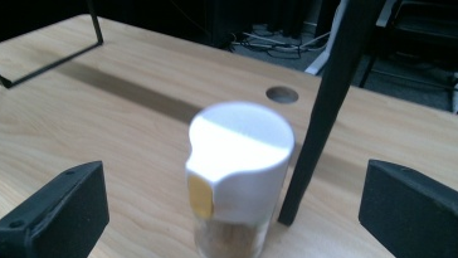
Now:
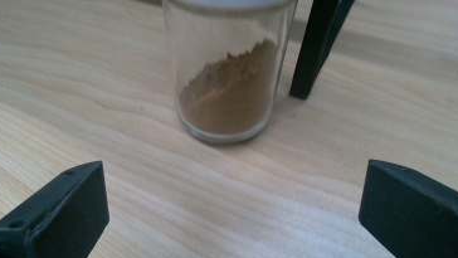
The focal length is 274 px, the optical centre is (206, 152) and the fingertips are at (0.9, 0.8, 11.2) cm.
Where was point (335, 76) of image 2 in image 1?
[313, 202]
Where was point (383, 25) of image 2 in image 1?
[355, 148]
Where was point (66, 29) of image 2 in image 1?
[108, 144]
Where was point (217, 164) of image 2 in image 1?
out of view
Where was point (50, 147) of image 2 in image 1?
out of view
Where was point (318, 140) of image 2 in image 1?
out of view
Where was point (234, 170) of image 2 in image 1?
out of view
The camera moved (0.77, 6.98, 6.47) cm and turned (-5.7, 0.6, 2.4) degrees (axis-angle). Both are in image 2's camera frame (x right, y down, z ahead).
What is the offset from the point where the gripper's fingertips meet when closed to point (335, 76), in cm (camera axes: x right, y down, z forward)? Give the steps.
Match in image 1: (313, 202)
Lens distortion: small
With the camera's turn undone = (313, 202) rotated by (5.7, -0.6, -2.4) degrees = (310, 170)
Disparity in y = 170 - 76 = 94 px
Pixels from centre = 170 - 152 = 18 px
Depth = (focal length * move down - pixels from centre * move ahead) / disparity = (274 * 6.98 - 18 * 6.47) / 94 = (1912.52 - 116.46) / 94 = 1796.06 / 94 = 19.1 cm
Right of the camera = (x - centre x) * depth / focal length = (335 - 206) * 19.1 / 274 = 9.0 cm
Down from the camera = (y - centre y) * depth / focal length = (76 - 152) * 19.1 / 274 = -5.3 cm
From the fingertips = (right, down, depth) - fingertips = (9.0, -5.3, 19.1) - (0.9, 0.8, 11.2) = (8.1, -6.1, 7.9) cm
Would the fingertips close on that exact spot? no
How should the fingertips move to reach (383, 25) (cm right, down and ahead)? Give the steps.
Match in image 1: (355, 148)
Lens distortion: small
With the camera's turn undone = (355, 148) rotated by (5.7, -0.6, -2.4) degrees = (352, 115)
Disparity in y = 115 - 25 = 90 px
Pixels from centre = 115 - 152 = -37 px
Depth = (focal length * move down - pixels from centre * move ahead) / disparity = (274 * 6.98 - (-37) * 6.47) / 90 = (1912.52 - (-239.39)) / 90 = 2151.91 / 90 = 23.9 cm
Right of the camera ~ 15.6 cm
Down from the camera ~ -11.2 cm
From the fingertips = (right, down, depth) - fingertips = (15.6, -11.2, 23.9) - (0.9, 0.8, 11.2) = (14.7, -12.0, 12.7) cm
Would the fingertips close on that exact spot? no
